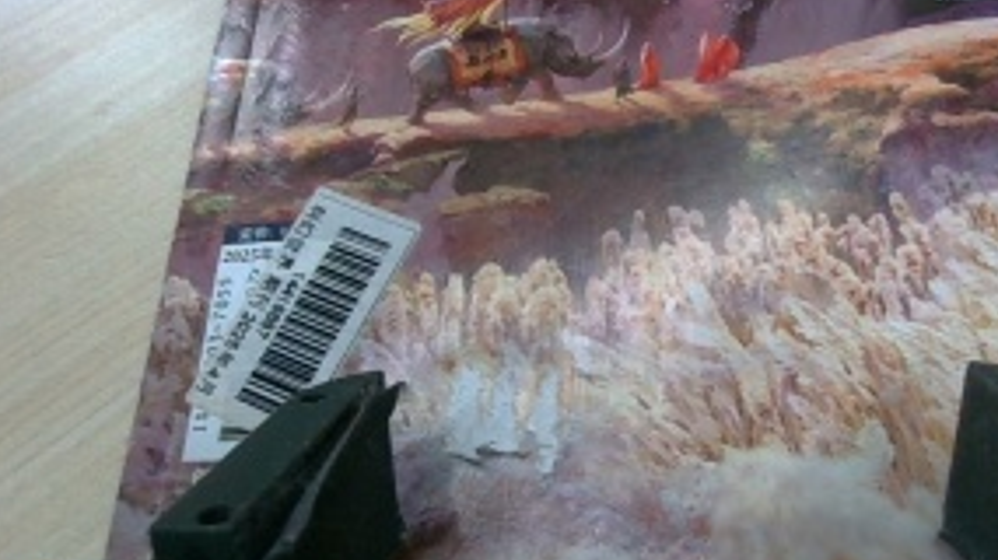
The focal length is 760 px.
Which side of the photo is the magazine not on, left or right? Format: JSON -> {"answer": "left"}
Moving the magazine the least distance sideways to touch a side border, which border, left or right, would it touch? Format: JSON -> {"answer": "right"}
